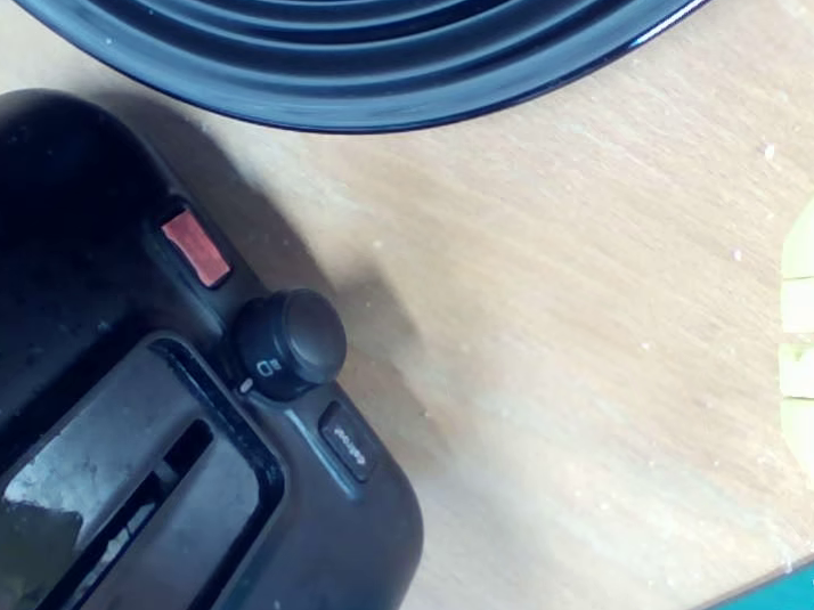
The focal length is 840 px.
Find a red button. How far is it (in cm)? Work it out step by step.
Position in the image: (186, 233)
Edge pixels: (173, 218), (222, 280)
Apparent span = √((222 − 173)² + (280 − 218)²) = 79 px
Real span ≈ 2.6 cm
Distance from the camera = focal length × real span / apparent span = 840 × 2.6 / 79 = 27.6 cm
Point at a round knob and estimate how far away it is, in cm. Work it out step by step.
Position in the image: (287, 324)
Edge pixels: (242, 364), (338, 318)
Apparent span = √((338 − 242)² + (364 − 318)²) = 106 px
Real span ≈ 3.7 cm
Distance from the camera = focal length × real span / apparent span = 840 × 3.7 / 106 = 29.3 cm
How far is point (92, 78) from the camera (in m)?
0.34
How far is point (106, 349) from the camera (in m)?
0.24
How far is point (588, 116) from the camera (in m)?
0.26
